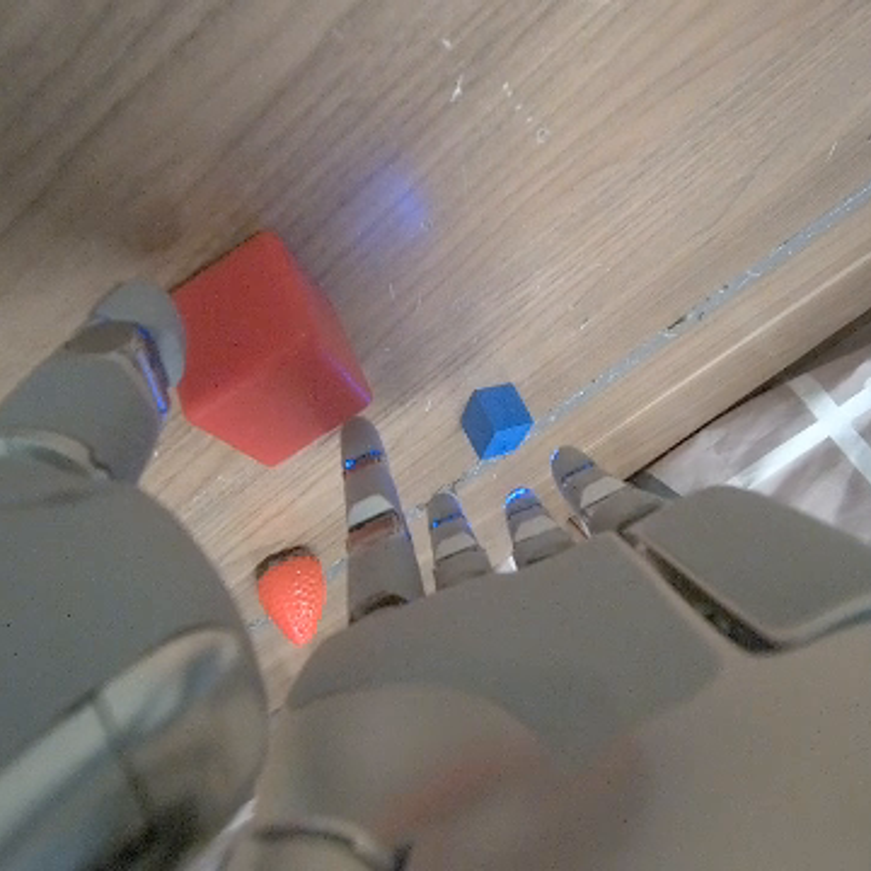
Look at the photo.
Q1. Dragging a cursor across the photo from the left edge to the right edge, which would it pass first, the red cube at pixel (x=264, y=352) or the small blue cube at pixel (x=499, y=422)?
A1. The red cube

Q2. If a plate must go to the right of both the red cube at pixel (x=264, y=352) and the small blue cube at pixel (x=499, y=422) in the image, which one must it go beside, the red cube at pixel (x=264, y=352) or the small blue cube at pixel (x=499, y=422)?
A2. The small blue cube

Q3. Suppose the red cube at pixel (x=264, y=352) and the small blue cube at pixel (x=499, y=422) traded spots. Would the red cube at pixel (x=264, y=352) then be nearer the camera than the small blue cube at pixel (x=499, y=422)?
A3. No

